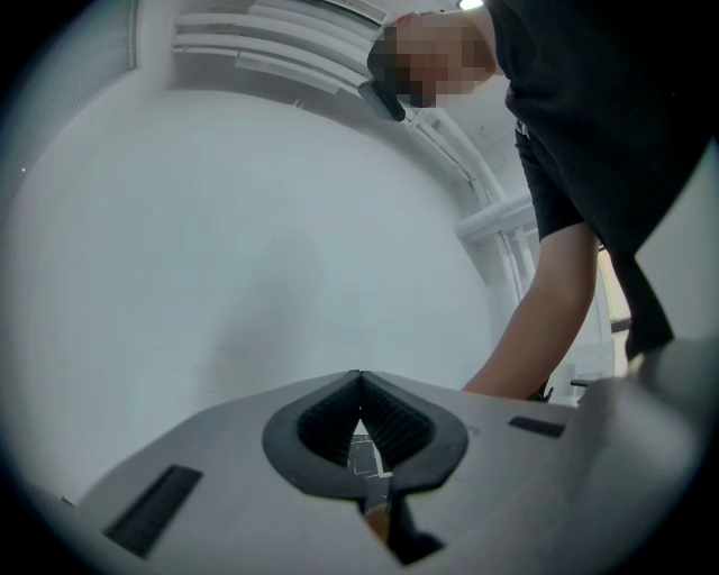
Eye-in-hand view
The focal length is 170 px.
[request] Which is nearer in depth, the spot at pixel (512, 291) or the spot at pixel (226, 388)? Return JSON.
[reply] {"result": "spot at pixel (226, 388)"}
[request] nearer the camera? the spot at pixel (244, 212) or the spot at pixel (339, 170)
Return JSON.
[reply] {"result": "spot at pixel (244, 212)"}
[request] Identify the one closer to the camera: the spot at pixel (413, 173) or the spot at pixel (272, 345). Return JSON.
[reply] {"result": "spot at pixel (272, 345)"}
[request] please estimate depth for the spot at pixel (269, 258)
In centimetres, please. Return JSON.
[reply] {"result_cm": 59.8}
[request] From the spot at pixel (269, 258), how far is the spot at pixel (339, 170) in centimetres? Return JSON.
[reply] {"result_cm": 71.2}
